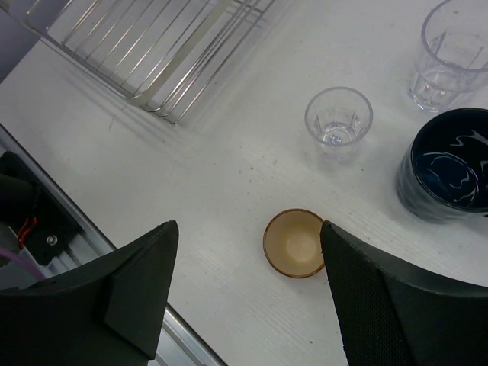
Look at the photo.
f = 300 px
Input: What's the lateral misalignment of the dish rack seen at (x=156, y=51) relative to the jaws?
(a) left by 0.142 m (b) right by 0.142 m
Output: a
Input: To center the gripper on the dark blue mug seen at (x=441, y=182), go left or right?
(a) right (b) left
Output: a
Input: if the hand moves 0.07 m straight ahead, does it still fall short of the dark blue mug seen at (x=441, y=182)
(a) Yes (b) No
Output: a
